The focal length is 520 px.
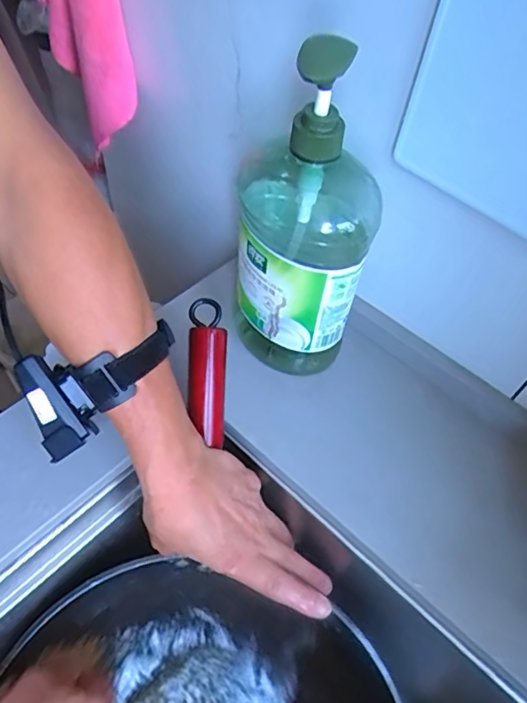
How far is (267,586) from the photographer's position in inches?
16.08

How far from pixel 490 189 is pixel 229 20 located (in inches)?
10.95

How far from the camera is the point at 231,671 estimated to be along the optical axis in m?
0.48

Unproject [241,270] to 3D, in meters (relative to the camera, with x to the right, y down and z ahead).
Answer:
(-0.019, -0.070, 0.447)

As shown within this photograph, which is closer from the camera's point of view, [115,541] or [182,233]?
[115,541]

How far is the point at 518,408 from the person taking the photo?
1.493 ft

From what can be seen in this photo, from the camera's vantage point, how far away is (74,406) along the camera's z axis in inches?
14.44

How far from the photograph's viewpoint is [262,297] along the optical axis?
0.43m

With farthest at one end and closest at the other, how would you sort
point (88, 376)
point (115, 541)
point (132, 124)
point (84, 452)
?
point (132, 124), point (115, 541), point (84, 452), point (88, 376)

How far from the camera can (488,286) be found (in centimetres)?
44.9

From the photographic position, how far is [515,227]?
13.79 inches

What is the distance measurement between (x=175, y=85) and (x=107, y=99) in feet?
0.24

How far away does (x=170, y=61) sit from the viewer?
0.53 m

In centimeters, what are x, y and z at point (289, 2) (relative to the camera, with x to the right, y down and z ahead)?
(2.0, -26.7, 39.4)

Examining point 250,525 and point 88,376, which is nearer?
point 88,376

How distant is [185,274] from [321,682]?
0.48 meters

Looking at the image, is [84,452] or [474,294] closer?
[84,452]

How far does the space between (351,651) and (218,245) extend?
0.44m

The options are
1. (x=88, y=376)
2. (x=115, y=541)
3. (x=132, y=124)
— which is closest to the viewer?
(x=88, y=376)

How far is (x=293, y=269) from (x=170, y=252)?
0.33 m

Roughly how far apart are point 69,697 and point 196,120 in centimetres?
53.0

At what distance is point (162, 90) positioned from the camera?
21.99 inches

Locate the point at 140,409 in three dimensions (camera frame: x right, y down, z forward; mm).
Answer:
(-85, 40, 357)
